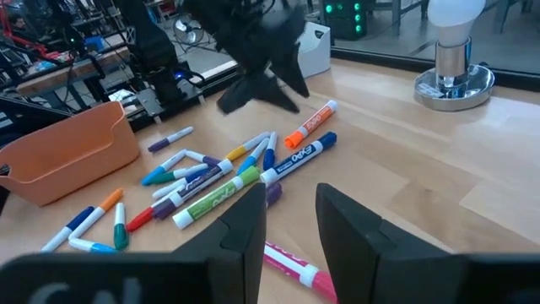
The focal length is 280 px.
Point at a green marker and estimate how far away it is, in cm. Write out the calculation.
Location: (191, 214)
Opposite edges: (175, 224), (258, 170)
Apparent span = √((258 - 175)² + (224 - 170)²) = 99 px
Actual span ≈ 11.8 cm
Depth = focal length × actual span / apparent span = 280 × 11.8 / 99 = 33.4 cm
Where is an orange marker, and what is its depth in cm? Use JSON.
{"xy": [293, 139], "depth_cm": 39.8}
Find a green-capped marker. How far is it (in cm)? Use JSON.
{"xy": [121, 231], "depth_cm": 32.9}
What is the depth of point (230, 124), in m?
0.511
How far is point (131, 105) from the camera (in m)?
0.704
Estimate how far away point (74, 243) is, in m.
0.335
